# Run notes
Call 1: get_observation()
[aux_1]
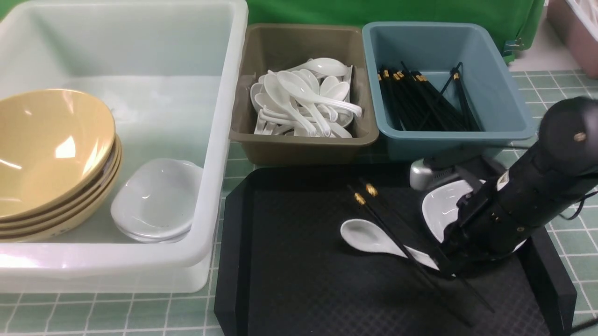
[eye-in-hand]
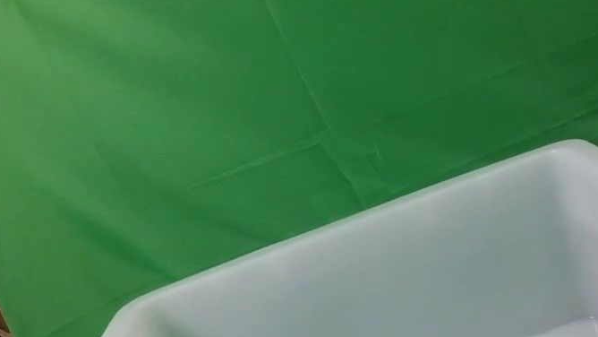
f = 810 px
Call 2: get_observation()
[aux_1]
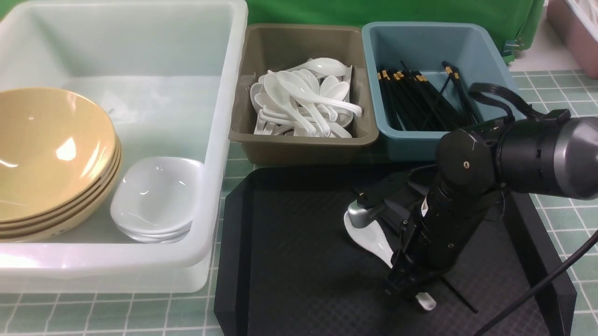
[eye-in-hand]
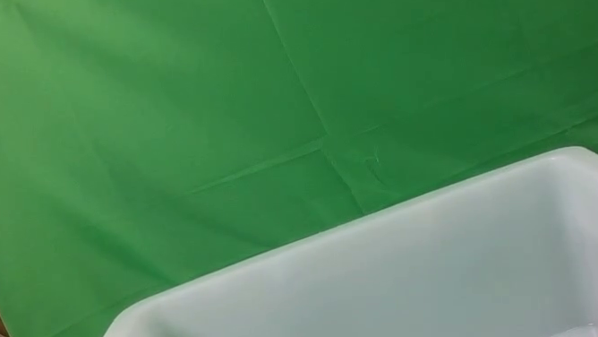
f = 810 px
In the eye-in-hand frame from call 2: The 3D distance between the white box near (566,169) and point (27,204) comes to 448mm.
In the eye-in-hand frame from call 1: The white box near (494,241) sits 647mm from the camera.
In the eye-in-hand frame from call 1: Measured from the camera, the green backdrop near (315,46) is 673mm away.
